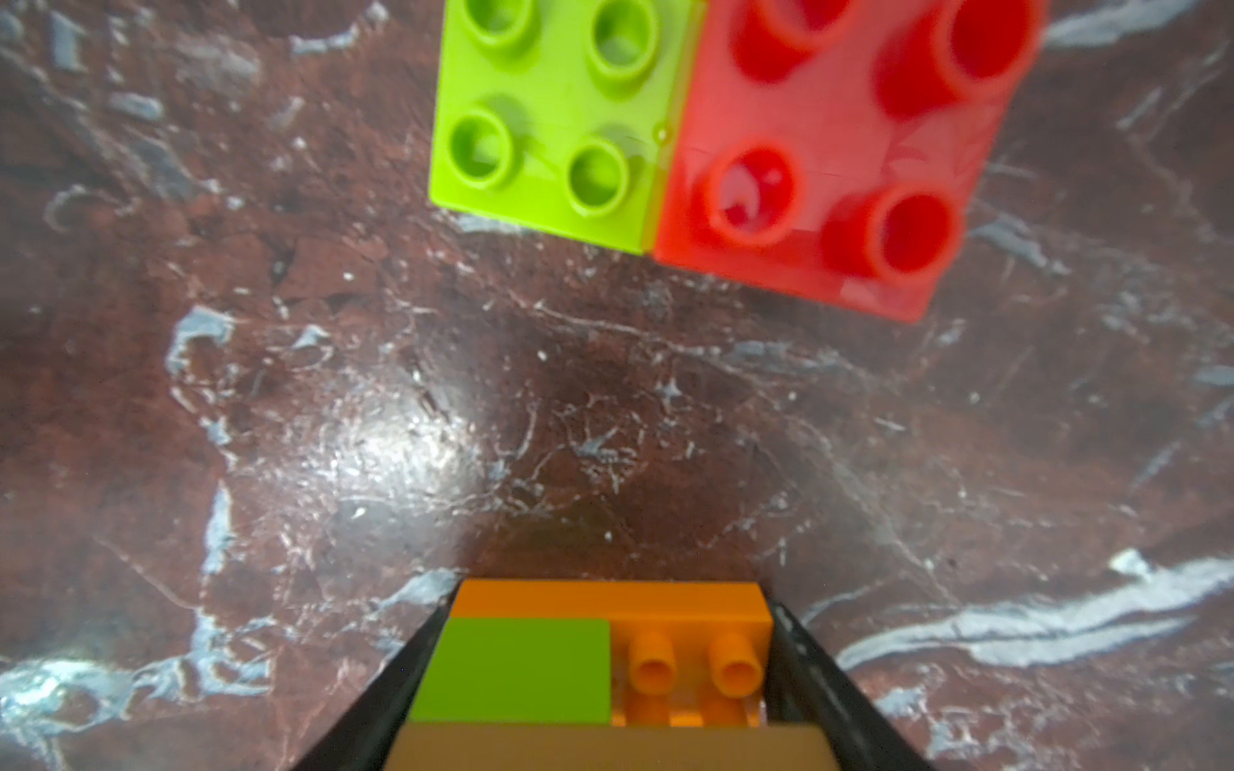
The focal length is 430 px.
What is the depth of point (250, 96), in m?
0.069
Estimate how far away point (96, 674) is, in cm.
10.2
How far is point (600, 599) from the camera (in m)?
0.088
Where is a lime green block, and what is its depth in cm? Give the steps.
Location: (511, 670)
Edge pixels: (427, 669), (610, 672)
Size in the image = sqrt((610 - 427)^2 + (672 - 669)^2) = 183 px
Actual size ≈ 3.1 cm
Depth = focal length * actual size / size in the image = 430 * 3.1 / 183 = 7.3 cm
